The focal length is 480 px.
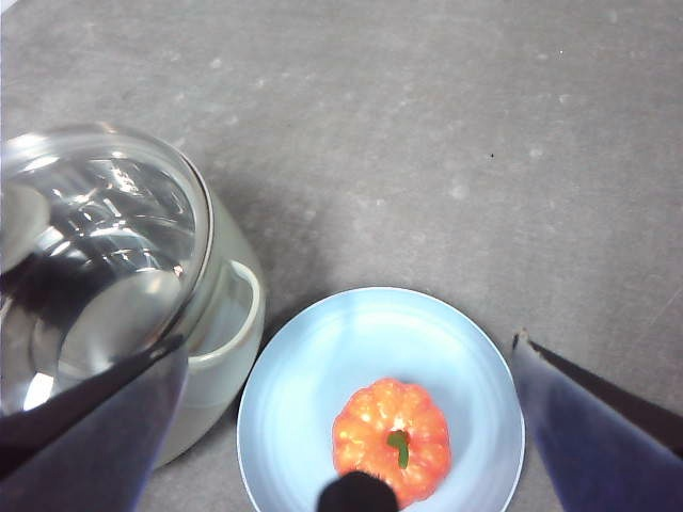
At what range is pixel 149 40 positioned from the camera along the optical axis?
65.9cm

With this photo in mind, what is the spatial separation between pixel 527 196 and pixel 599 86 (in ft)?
0.540

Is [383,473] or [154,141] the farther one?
[154,141]

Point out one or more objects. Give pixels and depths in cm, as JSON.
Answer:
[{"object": "pumpkin", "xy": [390, 440], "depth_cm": 29.4}, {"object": "plate", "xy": [310, 395], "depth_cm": 37.1}]

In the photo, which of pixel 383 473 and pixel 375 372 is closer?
pixel 383 473

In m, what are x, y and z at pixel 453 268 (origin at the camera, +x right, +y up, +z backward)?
(0.089, -0.012, -0.416)

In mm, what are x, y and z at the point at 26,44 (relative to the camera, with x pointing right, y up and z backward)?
(-473, 308, -701)

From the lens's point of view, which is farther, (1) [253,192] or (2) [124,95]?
(2) [124,95]

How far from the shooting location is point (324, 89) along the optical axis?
1.836 ft

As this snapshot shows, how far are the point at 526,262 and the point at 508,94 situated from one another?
0.208 metres

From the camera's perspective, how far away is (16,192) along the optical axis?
27.3 centimetres

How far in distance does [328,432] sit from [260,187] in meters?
0.254

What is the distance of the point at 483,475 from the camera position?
325mm

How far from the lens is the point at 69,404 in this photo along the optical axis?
88 millimetres

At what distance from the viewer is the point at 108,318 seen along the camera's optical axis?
40.8 centimetres

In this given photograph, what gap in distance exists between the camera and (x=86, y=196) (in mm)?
380

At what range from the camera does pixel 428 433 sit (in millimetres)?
295

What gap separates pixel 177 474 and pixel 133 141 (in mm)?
245
